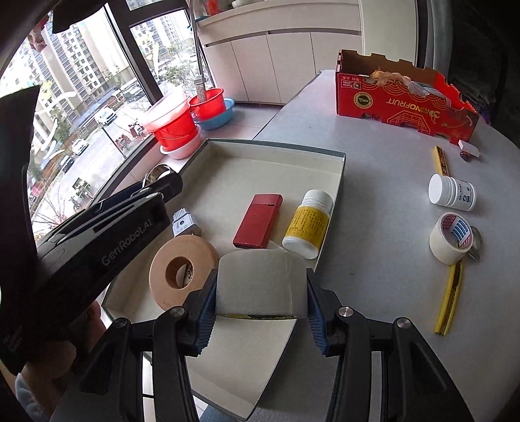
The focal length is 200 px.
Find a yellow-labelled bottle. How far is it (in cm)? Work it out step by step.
Pixel: (309, 224)
Edge pixels: (293, 215), (326, 230)
Apparent size = √((326 − 293)² + (230 − 215)²) = 36 px
Real size ≈ 3.3 cm
Distance = focal length × real size / apparent size = 200 × 3.3 / 36 = 18.3 cm
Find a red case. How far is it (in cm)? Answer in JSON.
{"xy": [258, 221], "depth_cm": 20.3}
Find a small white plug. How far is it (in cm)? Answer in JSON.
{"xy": [184, 222], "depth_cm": 22.2}
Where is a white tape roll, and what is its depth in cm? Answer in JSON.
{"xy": [262, 282], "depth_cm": 8.1}
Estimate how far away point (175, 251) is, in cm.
19.0
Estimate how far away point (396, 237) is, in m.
0.183
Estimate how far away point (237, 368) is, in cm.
14.8
